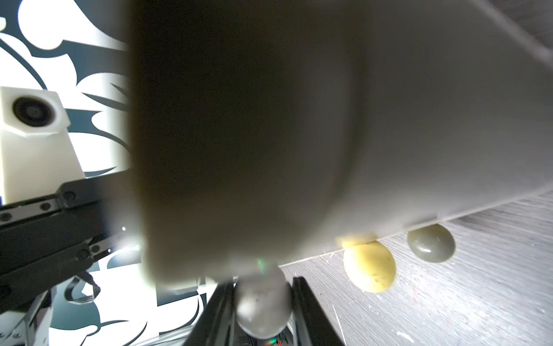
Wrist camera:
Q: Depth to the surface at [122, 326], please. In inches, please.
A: Looks like 24.1 inches.
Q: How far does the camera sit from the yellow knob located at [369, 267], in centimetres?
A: Roughly 11.4 centimetres.
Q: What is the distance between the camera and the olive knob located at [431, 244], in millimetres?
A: It's 145 millimetres away.
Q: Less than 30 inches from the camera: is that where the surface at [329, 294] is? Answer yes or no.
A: yes
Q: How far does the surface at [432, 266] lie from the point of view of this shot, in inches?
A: Maybe 7.2 inches.
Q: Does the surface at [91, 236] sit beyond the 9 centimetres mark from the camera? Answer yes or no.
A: yes
